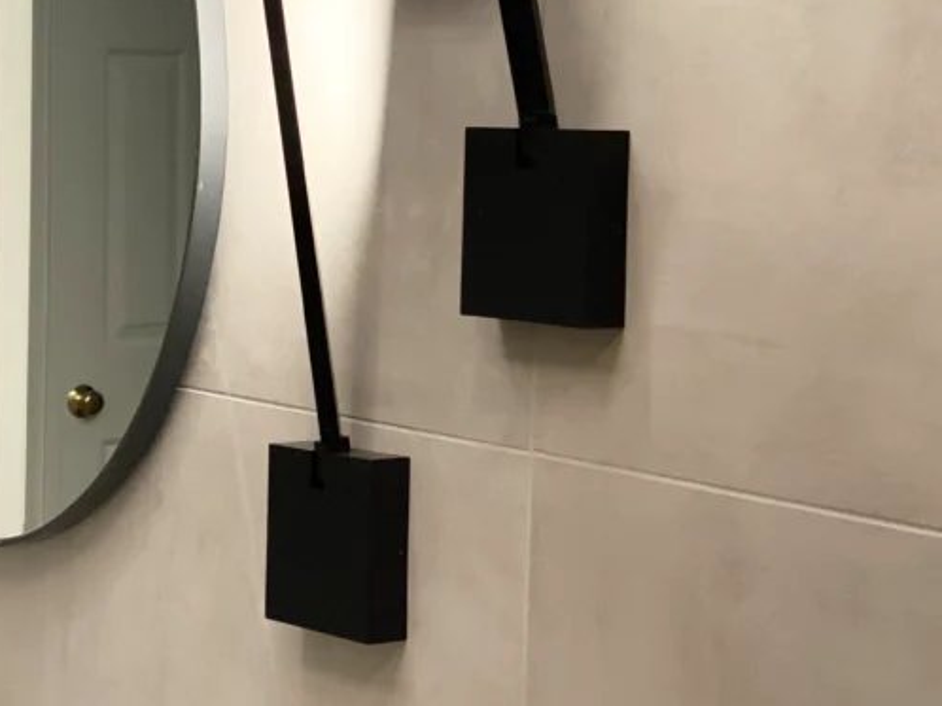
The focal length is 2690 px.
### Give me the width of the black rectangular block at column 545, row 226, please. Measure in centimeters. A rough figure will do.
12 cm

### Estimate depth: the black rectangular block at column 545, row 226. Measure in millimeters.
1649 mm

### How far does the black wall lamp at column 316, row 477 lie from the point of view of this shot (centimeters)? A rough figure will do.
176 cm

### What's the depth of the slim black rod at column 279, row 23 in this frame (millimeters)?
1773 mm

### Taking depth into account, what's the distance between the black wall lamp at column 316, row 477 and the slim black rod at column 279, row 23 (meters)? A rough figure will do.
0.30 m

